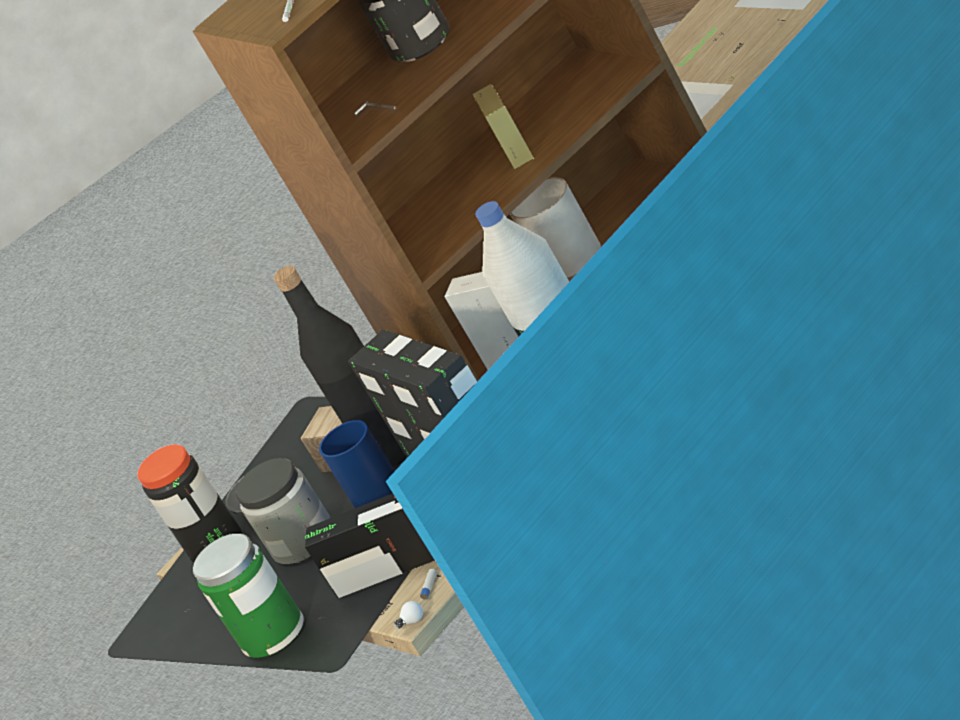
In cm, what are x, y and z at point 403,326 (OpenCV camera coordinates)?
(-9.8, -4.3, 426.9)

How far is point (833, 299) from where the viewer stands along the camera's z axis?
4.074 meters

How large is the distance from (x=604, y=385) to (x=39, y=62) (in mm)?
3858

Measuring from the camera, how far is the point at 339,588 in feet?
13.347

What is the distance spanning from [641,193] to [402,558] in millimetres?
712

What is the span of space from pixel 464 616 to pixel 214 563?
163.6 cm

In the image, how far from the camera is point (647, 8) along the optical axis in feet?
17.220

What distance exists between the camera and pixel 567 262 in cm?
438.3

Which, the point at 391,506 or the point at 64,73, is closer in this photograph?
the point at 391,506

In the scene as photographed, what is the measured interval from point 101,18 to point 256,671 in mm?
2218

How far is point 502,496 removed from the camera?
374.3cm

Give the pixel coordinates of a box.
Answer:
(366,546)

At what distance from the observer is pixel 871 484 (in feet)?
13.640

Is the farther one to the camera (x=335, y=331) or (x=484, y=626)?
(x=335, y=331)

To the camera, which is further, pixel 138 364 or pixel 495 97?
pixel 138 364

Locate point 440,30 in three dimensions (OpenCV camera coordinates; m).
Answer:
(-0.050, -0.417, 4.202)

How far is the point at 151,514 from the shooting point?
6333 millimetres

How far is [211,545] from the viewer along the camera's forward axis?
4.037m
